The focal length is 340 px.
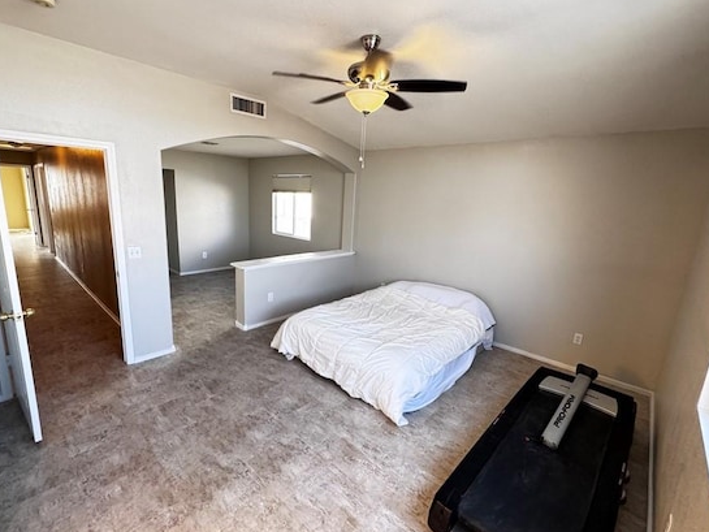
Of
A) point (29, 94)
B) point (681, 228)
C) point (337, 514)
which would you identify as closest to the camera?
point (337, 514)

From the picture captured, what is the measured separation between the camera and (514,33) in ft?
6.80

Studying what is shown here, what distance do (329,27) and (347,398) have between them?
2.69 m

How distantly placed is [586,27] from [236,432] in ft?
10.9

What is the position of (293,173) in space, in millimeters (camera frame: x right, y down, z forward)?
(-1139, -1697, 6140)

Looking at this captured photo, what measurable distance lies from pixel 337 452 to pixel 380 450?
0.29 meters

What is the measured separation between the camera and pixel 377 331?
315 centimetres

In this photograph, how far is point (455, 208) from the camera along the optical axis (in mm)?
4108

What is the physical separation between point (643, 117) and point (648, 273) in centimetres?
132

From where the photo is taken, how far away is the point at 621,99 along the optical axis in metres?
2.61

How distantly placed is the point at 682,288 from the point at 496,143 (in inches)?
82.6

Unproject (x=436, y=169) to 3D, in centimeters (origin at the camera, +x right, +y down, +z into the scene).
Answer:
(100, -119, 421)

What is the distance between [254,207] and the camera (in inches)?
276

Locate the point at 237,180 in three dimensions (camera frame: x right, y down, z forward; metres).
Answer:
(-2.43, -1.77, 6.82)

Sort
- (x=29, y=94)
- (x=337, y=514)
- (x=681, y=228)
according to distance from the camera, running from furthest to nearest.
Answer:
(x=681, y=228)
(x=29, y=94)
(x=337, y=514)

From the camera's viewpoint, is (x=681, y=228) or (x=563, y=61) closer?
(x=563, y=61)

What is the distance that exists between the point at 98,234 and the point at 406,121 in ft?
12.8

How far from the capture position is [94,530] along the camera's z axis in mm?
1606

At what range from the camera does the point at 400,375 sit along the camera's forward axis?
2.52 m

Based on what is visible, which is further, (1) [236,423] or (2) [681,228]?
(2) [681,228]

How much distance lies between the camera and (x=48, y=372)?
9.42ft

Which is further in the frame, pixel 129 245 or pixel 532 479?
pixel 129 245

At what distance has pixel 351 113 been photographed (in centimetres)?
372
